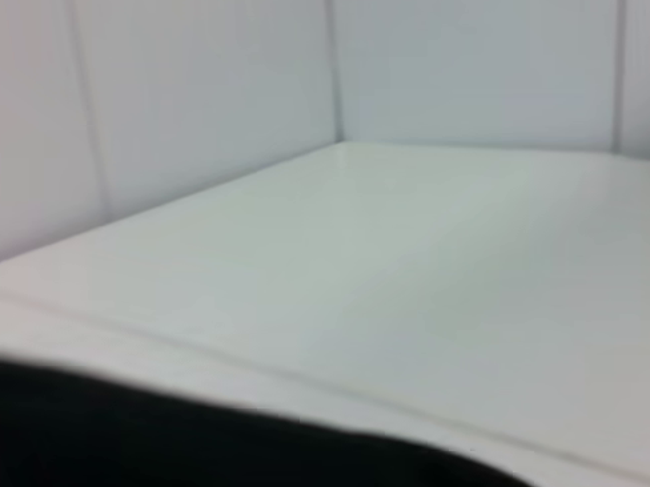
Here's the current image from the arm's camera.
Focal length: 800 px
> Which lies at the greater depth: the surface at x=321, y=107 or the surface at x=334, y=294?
surface at x=321, y=107
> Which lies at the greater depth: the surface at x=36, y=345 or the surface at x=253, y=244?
surface at x=253, y=244
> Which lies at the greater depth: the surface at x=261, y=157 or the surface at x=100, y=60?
surface at x=261, y=157
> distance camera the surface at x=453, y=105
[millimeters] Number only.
1023
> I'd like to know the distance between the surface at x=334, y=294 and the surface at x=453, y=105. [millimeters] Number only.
483
